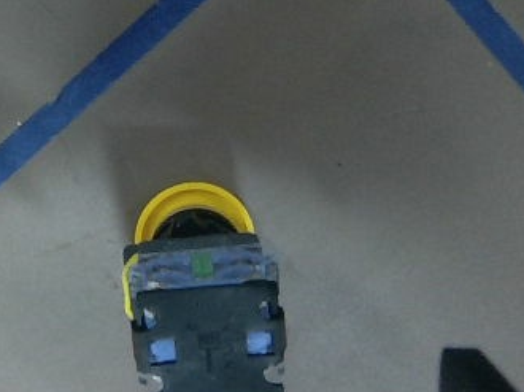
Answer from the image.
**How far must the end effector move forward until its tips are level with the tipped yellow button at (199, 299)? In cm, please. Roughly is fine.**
1 cm

